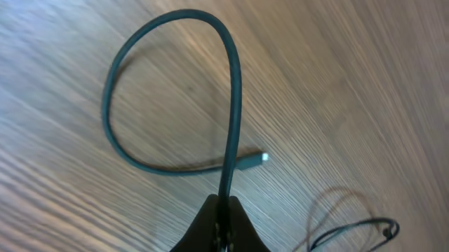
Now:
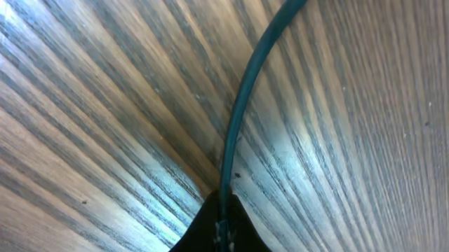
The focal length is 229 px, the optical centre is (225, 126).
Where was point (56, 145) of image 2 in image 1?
out of view
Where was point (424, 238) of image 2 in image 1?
out of view
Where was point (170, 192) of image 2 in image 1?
out of view
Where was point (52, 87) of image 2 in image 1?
out of view
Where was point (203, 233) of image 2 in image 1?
on the gripper
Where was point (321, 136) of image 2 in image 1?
out of view
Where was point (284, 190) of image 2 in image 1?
out of view
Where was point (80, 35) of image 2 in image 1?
out of view
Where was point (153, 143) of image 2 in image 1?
out of view
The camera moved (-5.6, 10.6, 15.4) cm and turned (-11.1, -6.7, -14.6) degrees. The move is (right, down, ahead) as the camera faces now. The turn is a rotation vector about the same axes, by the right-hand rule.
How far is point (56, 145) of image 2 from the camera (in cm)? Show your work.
In image 1: out of view, so can't triangulate
Estimated depth ~ 7.3 cm
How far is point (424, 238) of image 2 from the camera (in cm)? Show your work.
In image 1: out of view, so can't triangulate
Estimated depth ~ 14.4 cm
